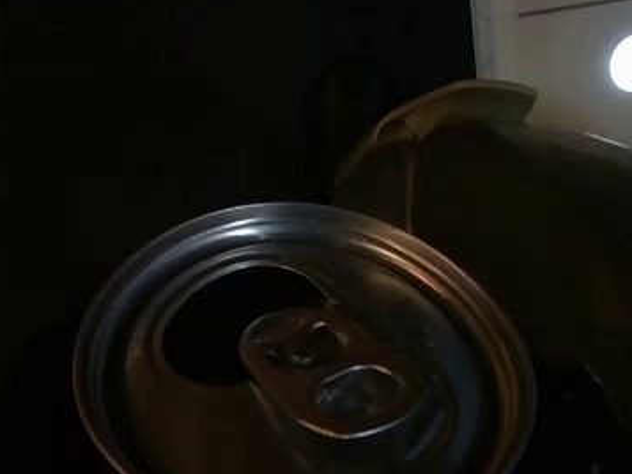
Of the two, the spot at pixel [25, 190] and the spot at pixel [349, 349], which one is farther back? The spot at pixel [25, 190].
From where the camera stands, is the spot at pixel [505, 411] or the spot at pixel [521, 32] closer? The spot at pixel [505, 411].
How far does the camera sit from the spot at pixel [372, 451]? 0.073 m.
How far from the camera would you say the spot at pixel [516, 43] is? 0.558 m.
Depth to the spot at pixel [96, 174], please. 0.534 m.
